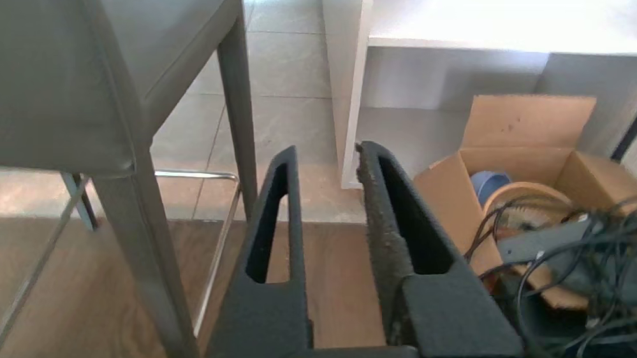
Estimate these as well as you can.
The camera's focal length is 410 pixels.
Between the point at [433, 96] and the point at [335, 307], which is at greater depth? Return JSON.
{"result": "point at [433, 96]"}
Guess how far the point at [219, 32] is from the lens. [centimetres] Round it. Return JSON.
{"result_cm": 48}
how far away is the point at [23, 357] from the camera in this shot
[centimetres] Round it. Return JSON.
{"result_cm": 70}
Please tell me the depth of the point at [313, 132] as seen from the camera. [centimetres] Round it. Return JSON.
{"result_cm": 123}
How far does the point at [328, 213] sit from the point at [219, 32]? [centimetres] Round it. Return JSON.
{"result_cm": 59}
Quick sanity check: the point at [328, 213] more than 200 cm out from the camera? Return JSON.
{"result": false}
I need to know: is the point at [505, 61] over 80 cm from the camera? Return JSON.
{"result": true}
